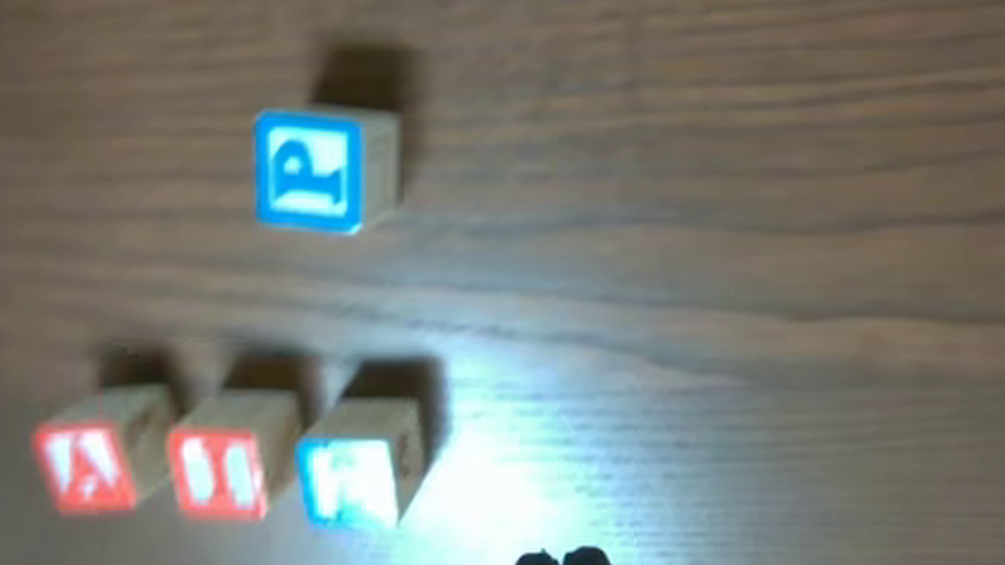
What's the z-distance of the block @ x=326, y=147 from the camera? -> 8 in.
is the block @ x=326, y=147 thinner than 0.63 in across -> No.
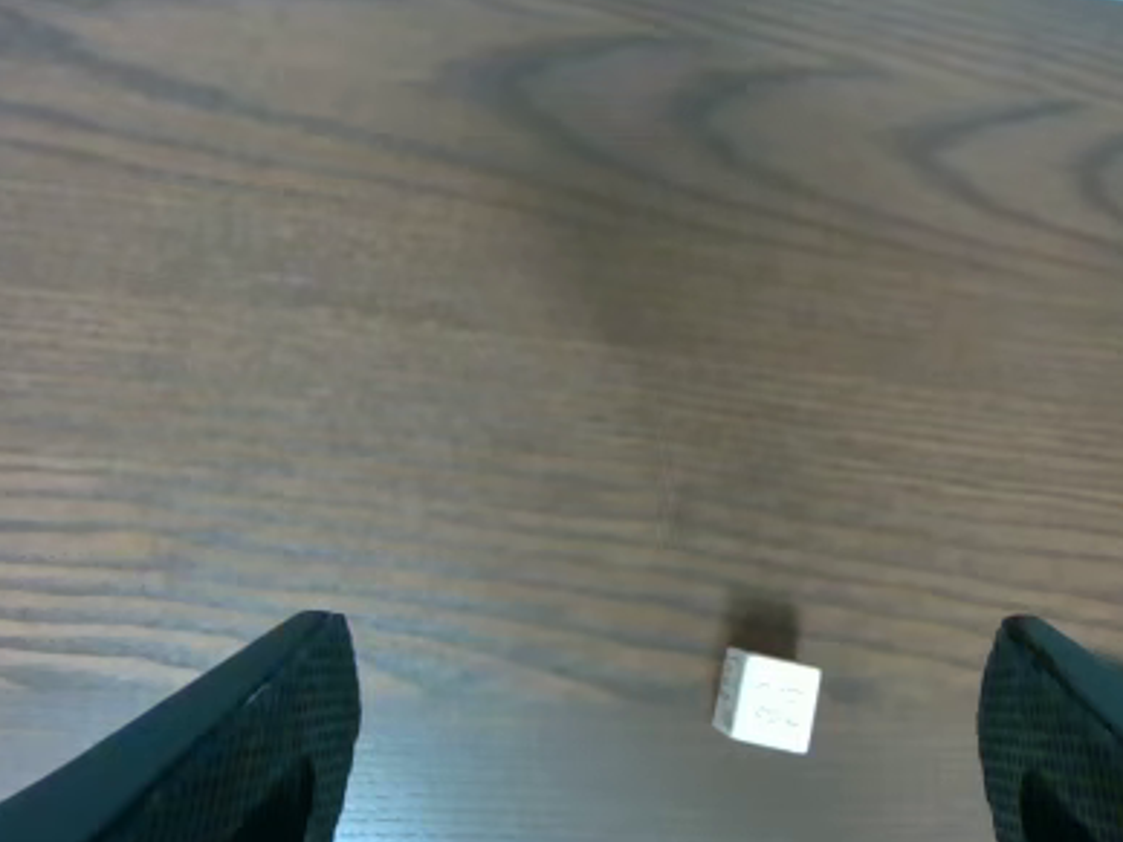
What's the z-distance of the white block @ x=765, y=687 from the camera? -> 14 in.
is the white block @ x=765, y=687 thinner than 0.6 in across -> No.
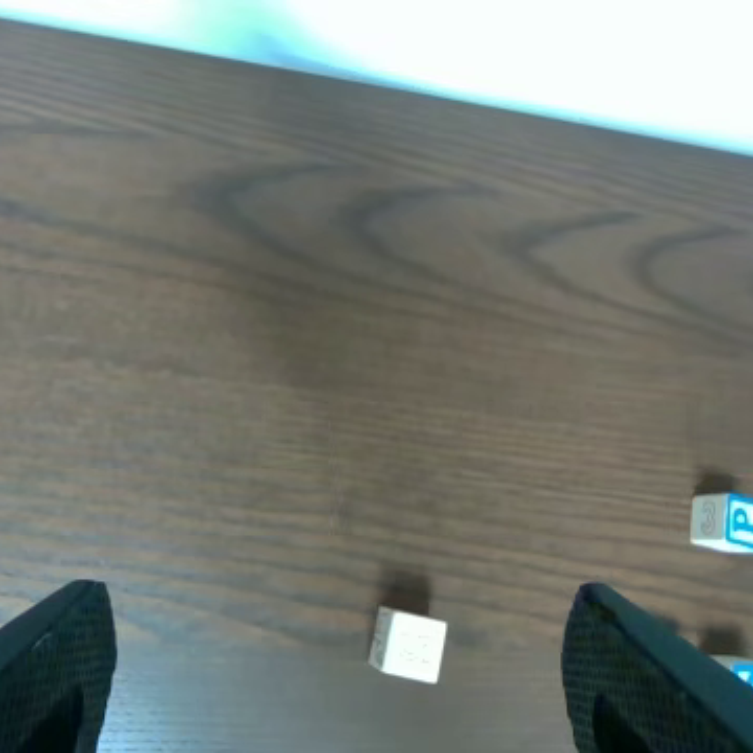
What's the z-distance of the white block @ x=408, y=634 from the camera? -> 14 in.
